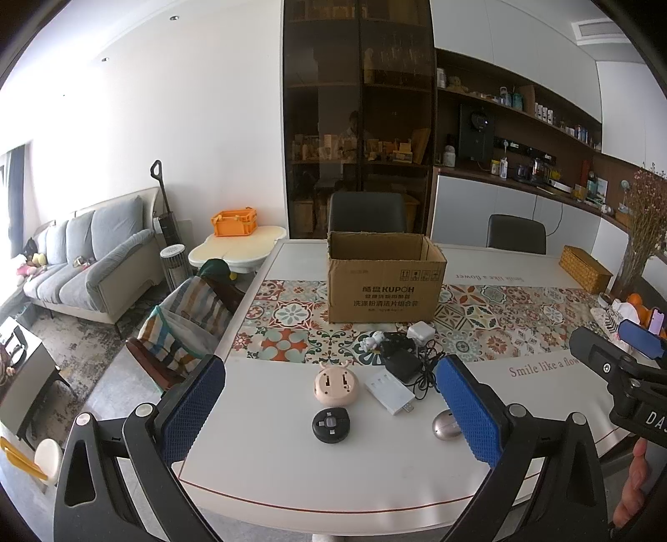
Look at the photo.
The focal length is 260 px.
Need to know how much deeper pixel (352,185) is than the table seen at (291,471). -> 1159 millimetres
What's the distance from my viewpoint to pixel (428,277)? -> 465 millimetres
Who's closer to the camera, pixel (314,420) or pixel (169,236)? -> pixel (314,420)
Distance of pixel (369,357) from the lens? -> 457 millimetres
